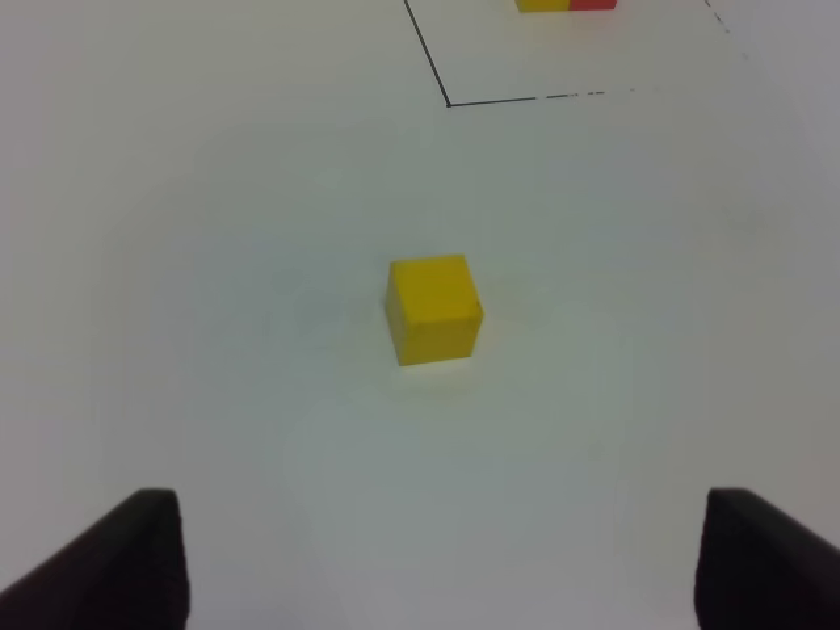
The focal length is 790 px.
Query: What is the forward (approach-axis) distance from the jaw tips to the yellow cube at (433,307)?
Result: 23.1 centimetres.
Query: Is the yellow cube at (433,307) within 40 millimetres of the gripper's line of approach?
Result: No.
